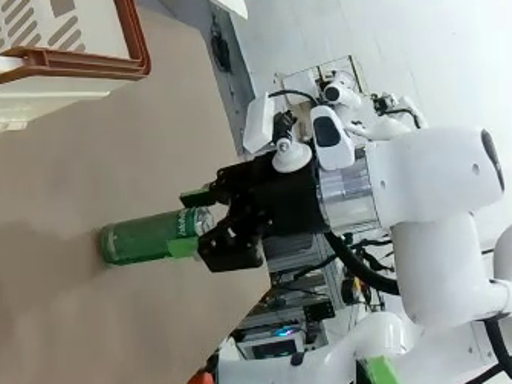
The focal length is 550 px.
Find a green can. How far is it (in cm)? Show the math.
Pixel: (168, 233)
Endpoints: (154, 217), (161, 257)
Size in pixels = sqrt((161 - 154)**2 + (257 - 217)**2) = 41 px
Actual size ~ 4.7 cm
Depth = focal length * actual size / size in pixels = 550 * 4.7 / 41 = 63.0 cm
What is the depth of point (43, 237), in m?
0.569
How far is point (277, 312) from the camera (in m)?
2.879
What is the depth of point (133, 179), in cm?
79.4
